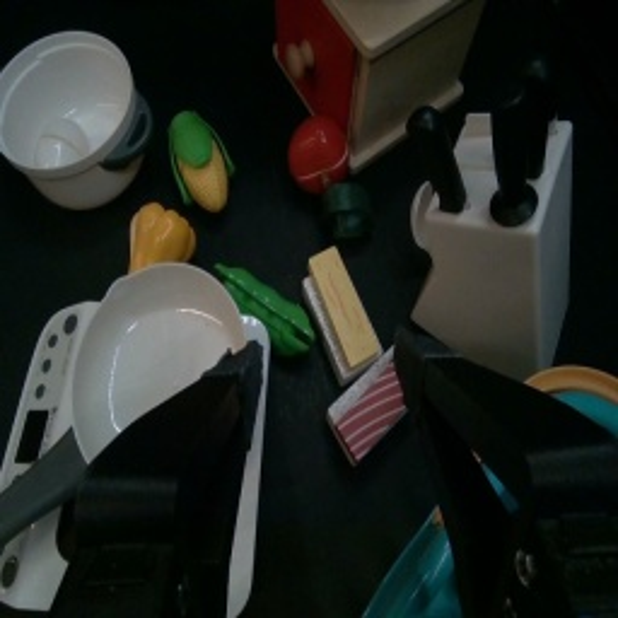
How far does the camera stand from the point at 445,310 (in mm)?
300

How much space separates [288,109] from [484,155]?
245mm

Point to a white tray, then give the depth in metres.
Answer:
[44, 423], 0.272 metres

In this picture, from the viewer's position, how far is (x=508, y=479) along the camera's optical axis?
7.8 centimetres

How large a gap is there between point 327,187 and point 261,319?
4.62 inches

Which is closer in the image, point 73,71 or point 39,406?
point 39,406

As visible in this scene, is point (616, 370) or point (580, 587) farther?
point (616, 370)

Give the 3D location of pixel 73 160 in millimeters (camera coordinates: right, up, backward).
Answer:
(-210, 100, -336)

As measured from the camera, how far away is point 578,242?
1.207 ft

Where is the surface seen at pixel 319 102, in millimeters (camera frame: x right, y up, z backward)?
(12, 164, -398)

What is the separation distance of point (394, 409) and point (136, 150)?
0.907 ft

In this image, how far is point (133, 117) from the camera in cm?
34.7

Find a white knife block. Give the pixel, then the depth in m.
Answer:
(496, 230), 0.223 m

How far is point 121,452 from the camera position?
0.253ft

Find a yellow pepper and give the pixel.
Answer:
(158,235)

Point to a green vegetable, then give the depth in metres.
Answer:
(266, 310), 0.312 metres

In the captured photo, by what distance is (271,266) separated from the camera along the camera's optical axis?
1.170ft

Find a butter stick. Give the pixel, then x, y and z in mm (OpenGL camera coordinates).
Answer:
(346, 310), at (31, 0, -310)

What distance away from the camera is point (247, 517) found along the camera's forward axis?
0.256 meters

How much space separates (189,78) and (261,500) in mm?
372

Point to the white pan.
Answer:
(146, 363)

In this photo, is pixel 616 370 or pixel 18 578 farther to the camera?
pixel 616 370

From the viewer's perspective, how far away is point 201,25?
0.487 m
